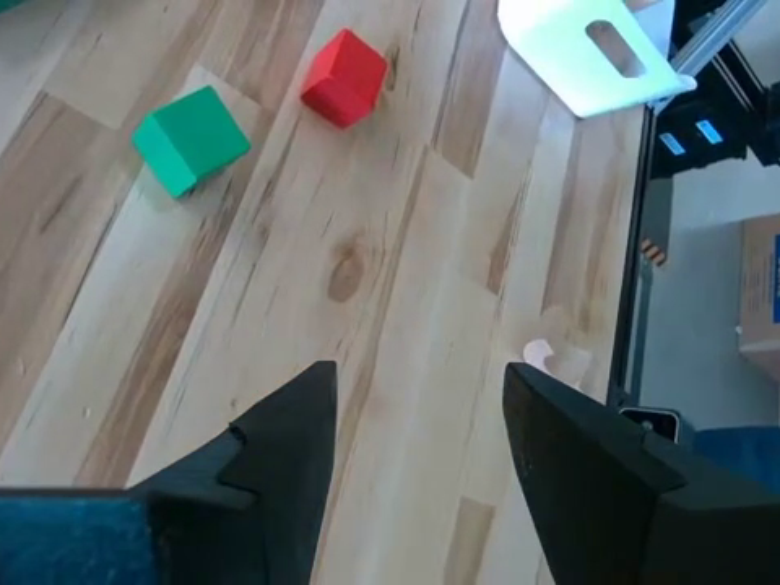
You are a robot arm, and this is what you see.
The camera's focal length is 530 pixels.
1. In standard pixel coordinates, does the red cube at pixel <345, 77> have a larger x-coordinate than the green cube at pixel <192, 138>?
yes
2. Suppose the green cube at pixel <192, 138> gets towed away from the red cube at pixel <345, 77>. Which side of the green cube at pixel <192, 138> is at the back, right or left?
right
